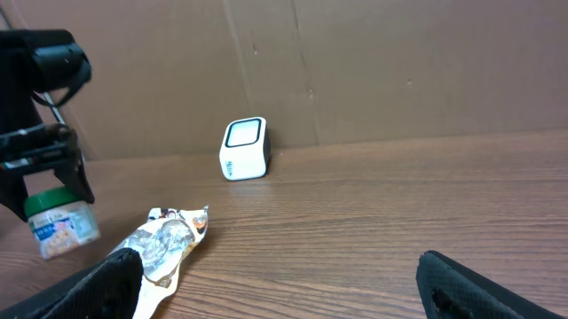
Which side edge, left or right, could the green lid reach with the shorter sideways trip? Left.
If the image gets a direction arrow showing which way the gripper must move to reach the green lid, does it point left or right? Left.
Which side of the photo is the green-lidded jar on, right or left? Left.
